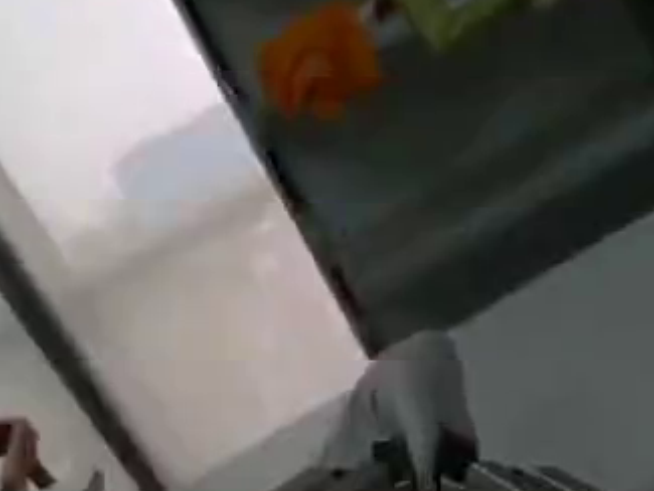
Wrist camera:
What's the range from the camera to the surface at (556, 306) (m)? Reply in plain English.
The depth is 0.54 metres.
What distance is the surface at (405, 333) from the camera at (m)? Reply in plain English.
Roughly 1.50 metres.
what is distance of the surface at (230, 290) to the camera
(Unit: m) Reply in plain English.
I'd say 1.68 metres.
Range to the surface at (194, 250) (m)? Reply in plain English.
Around 1.66 metres.
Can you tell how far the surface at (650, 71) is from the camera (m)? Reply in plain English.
I'd say 1.49 metres.
